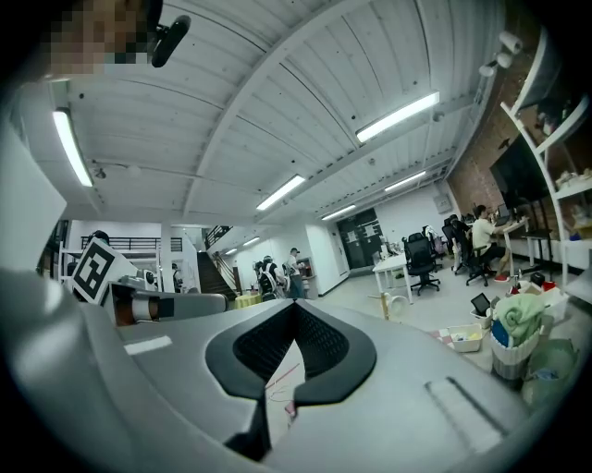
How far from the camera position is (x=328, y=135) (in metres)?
1.795

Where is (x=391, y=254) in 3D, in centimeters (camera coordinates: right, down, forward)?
(239.5, 58.7, 309.2)

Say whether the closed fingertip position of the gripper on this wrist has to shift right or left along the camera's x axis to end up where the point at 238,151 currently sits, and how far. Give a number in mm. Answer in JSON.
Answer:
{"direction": "left", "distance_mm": 824}

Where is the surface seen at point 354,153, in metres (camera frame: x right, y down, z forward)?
(1.028, -1.379, 2.181)

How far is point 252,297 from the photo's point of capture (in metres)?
2.661

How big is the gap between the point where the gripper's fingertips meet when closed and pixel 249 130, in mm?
1976

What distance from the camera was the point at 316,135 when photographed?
1768mm

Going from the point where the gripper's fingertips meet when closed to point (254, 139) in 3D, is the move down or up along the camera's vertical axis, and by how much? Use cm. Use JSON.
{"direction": "up", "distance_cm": 128.0}

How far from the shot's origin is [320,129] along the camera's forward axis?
168.0 cm

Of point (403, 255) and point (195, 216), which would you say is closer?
point (403, 255)

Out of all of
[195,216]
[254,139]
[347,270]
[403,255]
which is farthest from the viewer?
[347,270]

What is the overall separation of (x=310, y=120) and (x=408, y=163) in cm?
297.7

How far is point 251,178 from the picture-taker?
2.419 m

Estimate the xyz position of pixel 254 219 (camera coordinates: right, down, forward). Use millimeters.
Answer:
(-1275, -364, 4121)

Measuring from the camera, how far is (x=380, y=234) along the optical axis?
4.907 meters

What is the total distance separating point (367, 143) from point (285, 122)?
4.849 ft

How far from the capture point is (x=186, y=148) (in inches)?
53.42

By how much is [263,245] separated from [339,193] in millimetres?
3549

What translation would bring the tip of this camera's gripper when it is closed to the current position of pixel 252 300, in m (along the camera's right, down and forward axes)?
(-0.912, 1.378, 2.510)

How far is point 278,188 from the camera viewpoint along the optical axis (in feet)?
7.320

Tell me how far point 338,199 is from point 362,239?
7.329 feet

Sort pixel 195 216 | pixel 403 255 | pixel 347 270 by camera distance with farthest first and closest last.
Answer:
1. pixel 347 270
2. pixel 195 216
3. pixel 403 255

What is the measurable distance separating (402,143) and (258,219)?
3991mm

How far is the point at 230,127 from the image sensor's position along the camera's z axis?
4.416 feet

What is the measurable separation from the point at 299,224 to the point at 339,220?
237.0cm

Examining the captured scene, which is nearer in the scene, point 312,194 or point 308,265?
point 312,194

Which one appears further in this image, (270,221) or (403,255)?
(270,221)
